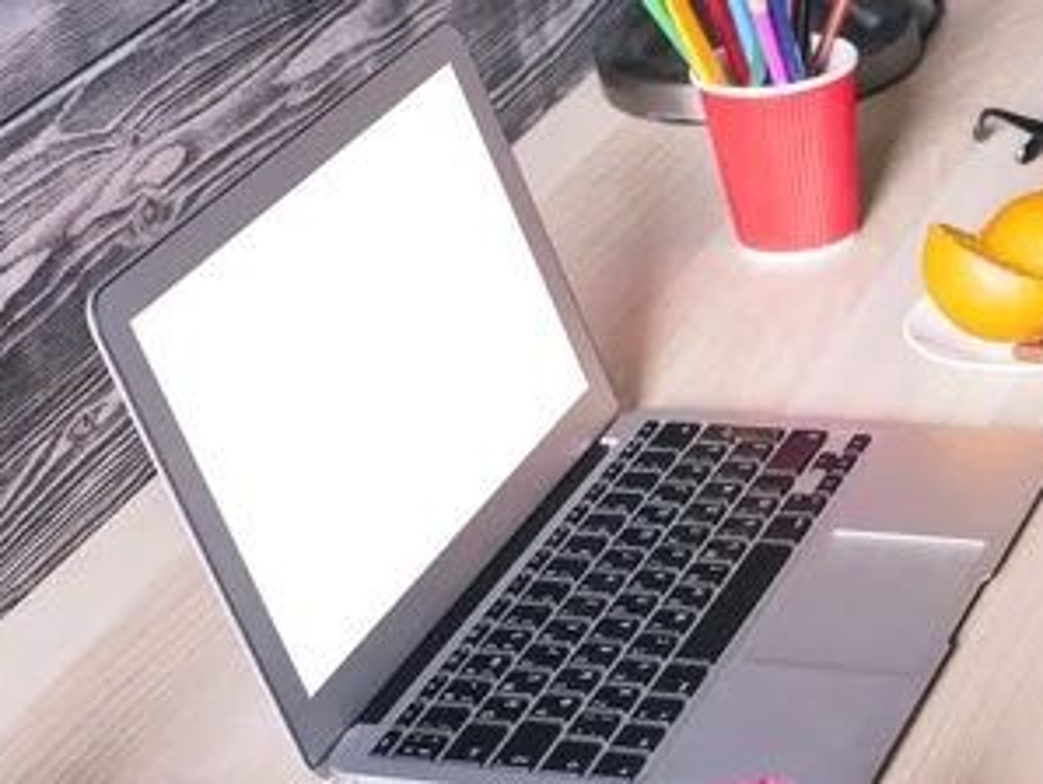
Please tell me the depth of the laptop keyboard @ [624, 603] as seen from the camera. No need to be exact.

148 cm

